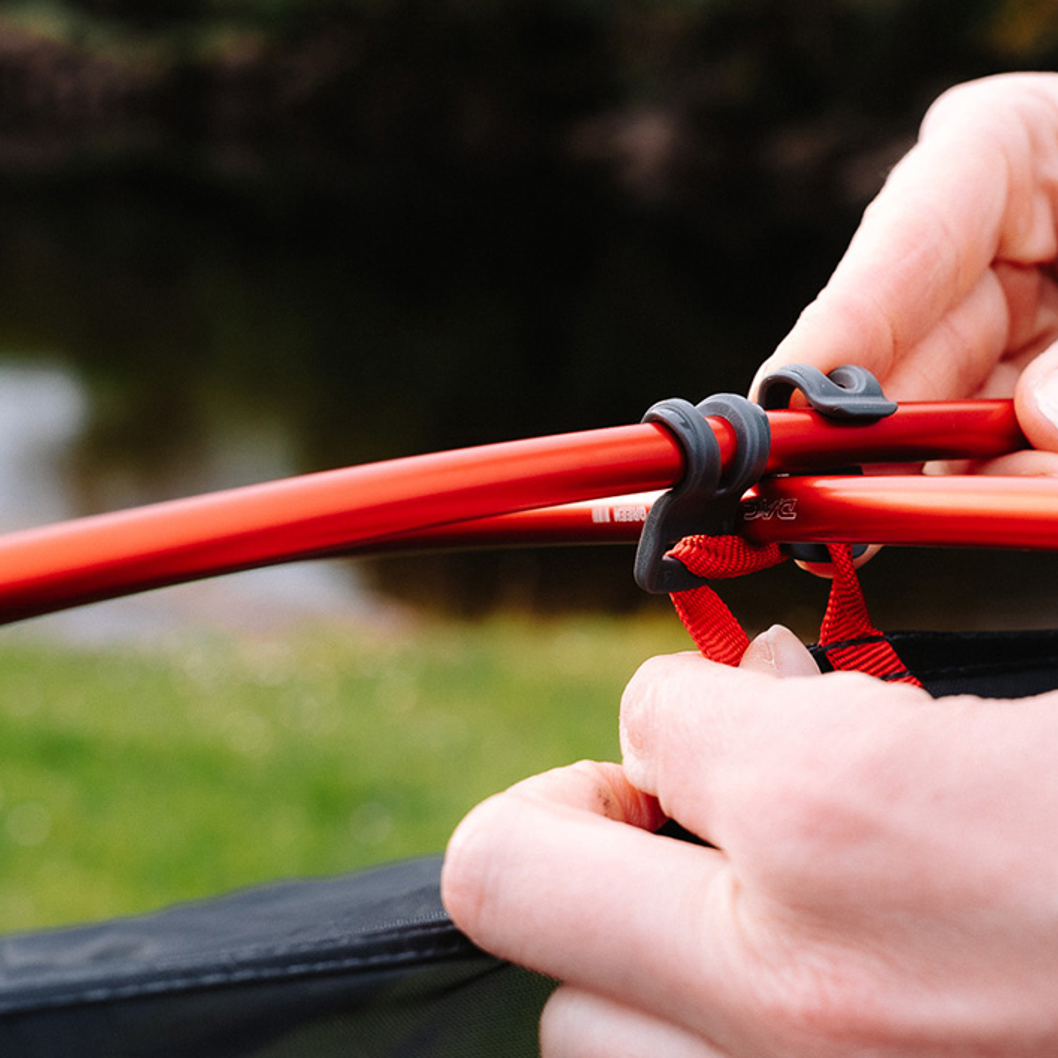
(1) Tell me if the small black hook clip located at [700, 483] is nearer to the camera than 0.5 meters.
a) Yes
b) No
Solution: a
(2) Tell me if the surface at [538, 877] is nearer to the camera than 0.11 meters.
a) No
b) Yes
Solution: a
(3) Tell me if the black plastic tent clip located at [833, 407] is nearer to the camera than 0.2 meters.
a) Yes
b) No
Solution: b
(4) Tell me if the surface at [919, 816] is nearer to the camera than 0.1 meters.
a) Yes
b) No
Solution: b
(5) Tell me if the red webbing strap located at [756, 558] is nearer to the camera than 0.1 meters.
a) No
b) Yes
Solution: a
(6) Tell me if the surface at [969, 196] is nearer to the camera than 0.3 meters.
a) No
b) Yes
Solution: a
